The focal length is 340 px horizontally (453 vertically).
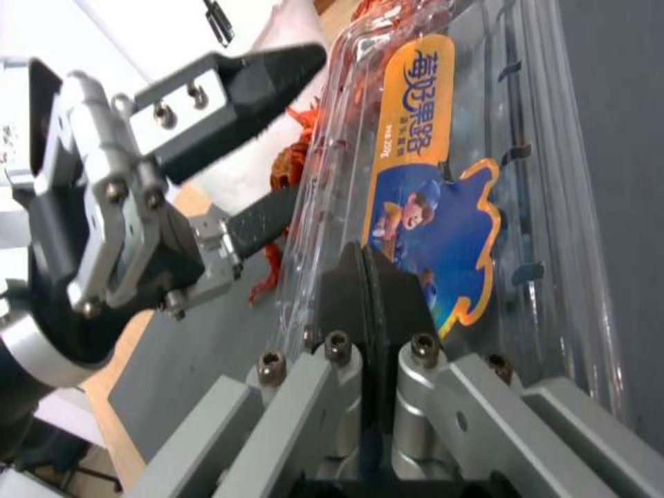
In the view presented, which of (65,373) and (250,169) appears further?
(250,169)

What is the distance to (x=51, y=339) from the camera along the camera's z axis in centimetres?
14.7

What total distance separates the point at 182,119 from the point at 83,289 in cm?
6.3

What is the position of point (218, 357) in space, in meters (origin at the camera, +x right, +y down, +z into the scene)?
(-0.091, 0.066, 0.268)

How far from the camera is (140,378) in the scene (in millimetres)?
370

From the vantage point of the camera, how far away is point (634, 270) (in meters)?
0.11

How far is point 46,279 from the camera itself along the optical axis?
139 millimetres

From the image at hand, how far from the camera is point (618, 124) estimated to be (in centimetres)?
13.0

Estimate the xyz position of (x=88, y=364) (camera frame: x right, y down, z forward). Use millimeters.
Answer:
(-119, 42, 162)

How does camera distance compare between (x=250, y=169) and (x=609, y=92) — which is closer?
(x=609, y=92)

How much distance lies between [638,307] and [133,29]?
4.122 ft

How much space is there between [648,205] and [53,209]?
219mm

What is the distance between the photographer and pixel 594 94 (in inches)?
5.62

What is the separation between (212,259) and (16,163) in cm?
9.2

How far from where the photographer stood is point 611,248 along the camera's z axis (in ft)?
0.37

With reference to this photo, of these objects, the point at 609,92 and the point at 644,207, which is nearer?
the point at 644,207

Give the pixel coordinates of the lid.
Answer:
(443, 172)

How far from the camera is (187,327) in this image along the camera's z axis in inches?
13.59
